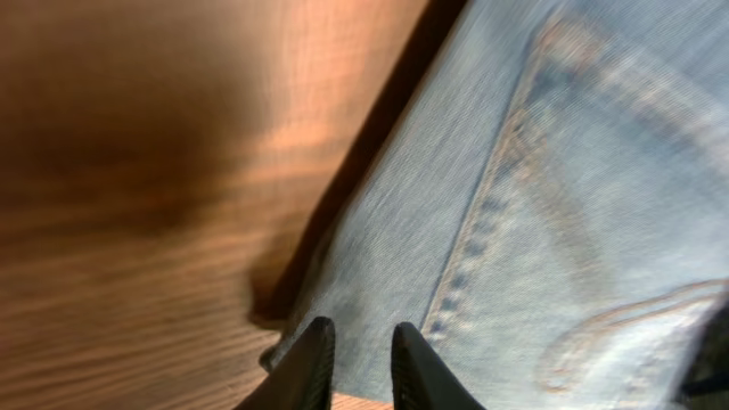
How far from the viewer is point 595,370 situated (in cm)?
21.1

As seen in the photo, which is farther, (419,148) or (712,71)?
(712,71)

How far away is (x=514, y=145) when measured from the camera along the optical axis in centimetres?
14.8

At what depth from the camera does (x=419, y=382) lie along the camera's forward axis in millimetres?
65

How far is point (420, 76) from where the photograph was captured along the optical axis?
12.5 cm

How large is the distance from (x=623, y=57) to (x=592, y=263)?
0.321 feet

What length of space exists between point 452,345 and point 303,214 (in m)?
0.095

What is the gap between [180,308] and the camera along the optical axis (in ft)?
0.388

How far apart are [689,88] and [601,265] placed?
9.4cm

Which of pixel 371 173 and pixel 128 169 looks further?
pixel 371 173

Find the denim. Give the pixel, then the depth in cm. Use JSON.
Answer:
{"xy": [547, 172], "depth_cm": 16.0}

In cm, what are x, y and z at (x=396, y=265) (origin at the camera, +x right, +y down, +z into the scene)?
(1.2, 2.3, 14.4)

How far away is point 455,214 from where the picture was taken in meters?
0.148

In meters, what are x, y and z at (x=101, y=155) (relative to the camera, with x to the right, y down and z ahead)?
(-0.071, -0.014, 0.099)

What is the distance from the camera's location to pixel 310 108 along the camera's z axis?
4.53 inches

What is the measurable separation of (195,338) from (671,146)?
0.230m

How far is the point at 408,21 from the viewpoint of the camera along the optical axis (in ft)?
0.387
